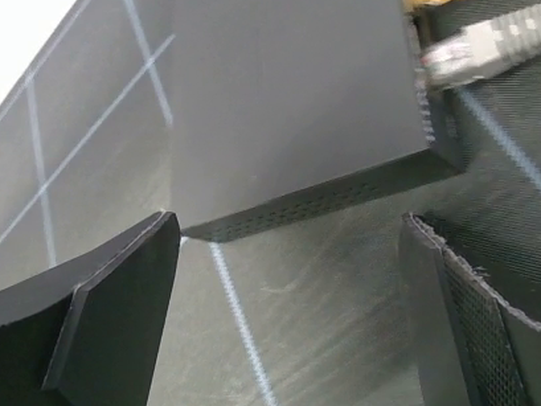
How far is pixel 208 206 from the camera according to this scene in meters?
0.18

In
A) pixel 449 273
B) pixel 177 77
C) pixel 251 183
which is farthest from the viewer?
pixel 177 77

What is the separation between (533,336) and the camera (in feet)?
0.22

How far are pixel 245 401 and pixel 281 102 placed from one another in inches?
4.00

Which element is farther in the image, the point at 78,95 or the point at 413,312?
the point at 78,95

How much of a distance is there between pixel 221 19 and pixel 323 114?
71mm

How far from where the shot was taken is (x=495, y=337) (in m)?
0.08

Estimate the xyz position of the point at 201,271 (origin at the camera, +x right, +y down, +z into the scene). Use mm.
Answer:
(-27, 27, 209)

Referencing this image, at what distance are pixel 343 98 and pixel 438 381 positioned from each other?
3.18 inches

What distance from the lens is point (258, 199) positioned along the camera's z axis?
0.532 feet

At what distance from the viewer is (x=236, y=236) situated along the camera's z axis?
19.5 cm

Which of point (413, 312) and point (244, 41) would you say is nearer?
point (413, 312)

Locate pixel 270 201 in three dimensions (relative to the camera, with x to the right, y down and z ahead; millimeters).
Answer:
(0, -1, 160)

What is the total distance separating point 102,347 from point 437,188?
10.0 centimetres

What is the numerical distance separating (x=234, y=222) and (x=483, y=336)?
0.11 m

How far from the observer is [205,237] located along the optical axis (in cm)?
19.4

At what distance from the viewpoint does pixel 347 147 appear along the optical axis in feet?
0.47

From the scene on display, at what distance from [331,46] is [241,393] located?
12.0 cm

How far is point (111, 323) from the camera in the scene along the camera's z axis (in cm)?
10.0

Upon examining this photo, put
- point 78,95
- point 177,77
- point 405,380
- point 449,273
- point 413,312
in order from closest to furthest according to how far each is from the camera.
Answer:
point 449,273
point 413,312
point 405,380
point 177,77
point 78,95

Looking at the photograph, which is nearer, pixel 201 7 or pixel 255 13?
pixel 255 13

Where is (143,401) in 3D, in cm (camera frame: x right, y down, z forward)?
(-2.8, 4.3, 11.8)

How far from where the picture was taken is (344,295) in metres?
0.16
